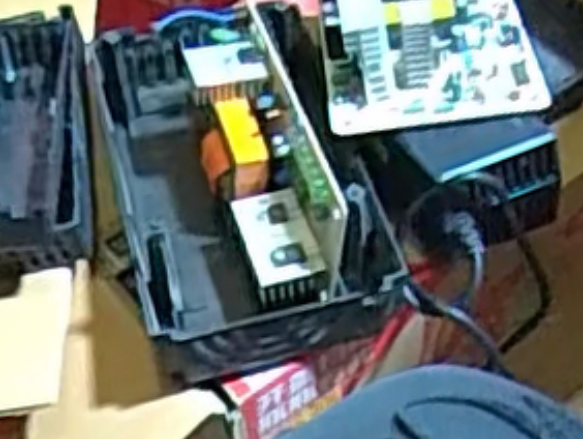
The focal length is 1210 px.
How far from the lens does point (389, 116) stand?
1.999ft

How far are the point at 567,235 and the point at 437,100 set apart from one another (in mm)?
133

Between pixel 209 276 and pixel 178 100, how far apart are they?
0.417 feet

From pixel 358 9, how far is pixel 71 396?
0.243m

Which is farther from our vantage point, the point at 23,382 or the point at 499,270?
the point at 499,270

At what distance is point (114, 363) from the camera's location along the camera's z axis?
60.9cm

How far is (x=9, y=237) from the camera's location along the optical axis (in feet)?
1.908

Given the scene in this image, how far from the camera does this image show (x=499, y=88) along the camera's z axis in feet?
2.005

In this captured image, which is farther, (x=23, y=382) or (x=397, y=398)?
(x=23, y=382)

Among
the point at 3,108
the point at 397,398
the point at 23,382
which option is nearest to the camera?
the point at 397,398

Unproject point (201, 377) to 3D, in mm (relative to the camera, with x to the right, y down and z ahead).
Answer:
(-43, 75, 584)

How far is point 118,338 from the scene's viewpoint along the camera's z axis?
61.8 centimetres

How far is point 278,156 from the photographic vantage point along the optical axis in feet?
1.976

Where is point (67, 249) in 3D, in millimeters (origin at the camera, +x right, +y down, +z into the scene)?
(-110, 15, 605)

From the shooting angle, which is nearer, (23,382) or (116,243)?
(23,382)

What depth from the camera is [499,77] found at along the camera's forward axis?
61.5 centimetres

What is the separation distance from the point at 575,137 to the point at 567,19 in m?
0.084

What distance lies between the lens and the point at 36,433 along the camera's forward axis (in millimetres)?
609

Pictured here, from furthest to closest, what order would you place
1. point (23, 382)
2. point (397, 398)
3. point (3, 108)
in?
point (3, 108), point (23, 382), point (397, 398)

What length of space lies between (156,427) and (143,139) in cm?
17.5

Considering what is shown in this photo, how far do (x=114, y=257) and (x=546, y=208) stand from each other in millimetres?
236

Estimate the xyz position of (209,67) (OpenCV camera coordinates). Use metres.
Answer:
(-0.042, -0.079, 0.630)

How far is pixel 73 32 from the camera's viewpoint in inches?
26.84
